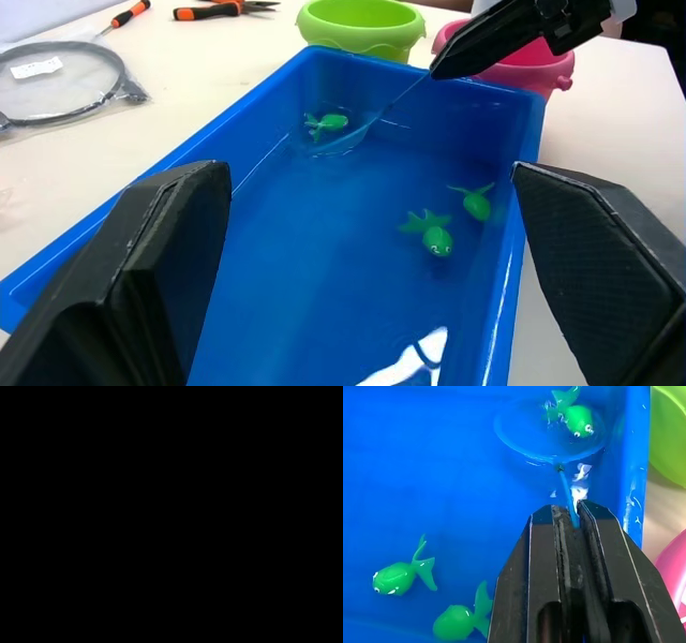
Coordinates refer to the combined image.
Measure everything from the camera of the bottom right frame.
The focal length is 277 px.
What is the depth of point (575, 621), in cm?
6.0
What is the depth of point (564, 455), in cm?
17.9
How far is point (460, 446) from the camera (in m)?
0.195
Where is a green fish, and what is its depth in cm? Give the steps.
Location: (575, 417)
Edges: (549, 421), (587, 407)
Apparent size = √((587 - 549)² + (421 - 407)²) = 40 px
Actual size ≈ 2.8 cm
Distance from the camera = focal length × actual size / apparent size = 277 × 2.8 / 40 = 19.4 cm
